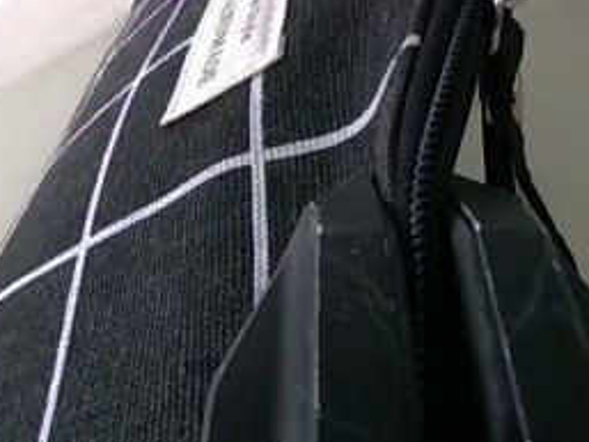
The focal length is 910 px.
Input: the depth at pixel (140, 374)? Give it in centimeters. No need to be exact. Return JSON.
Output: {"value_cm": 11}
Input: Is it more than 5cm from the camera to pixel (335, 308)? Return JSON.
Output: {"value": true}
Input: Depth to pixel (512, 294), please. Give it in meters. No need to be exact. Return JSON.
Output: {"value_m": 0.07}
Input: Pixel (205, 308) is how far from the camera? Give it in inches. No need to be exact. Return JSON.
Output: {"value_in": 4}
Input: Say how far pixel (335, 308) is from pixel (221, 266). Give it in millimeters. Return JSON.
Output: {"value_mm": 49}
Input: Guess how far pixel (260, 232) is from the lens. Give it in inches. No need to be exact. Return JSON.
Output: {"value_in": 5}
